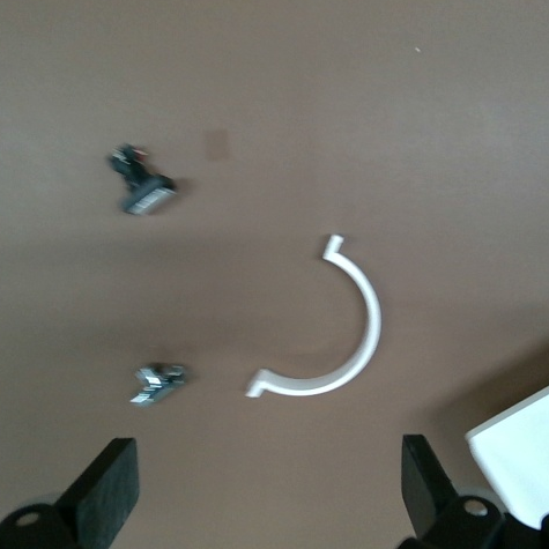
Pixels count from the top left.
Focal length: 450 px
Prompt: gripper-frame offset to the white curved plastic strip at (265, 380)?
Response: 2.8 cm to the left / 7.6 cm down / 30.6 cm forward

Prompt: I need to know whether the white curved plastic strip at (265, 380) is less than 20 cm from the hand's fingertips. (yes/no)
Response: No

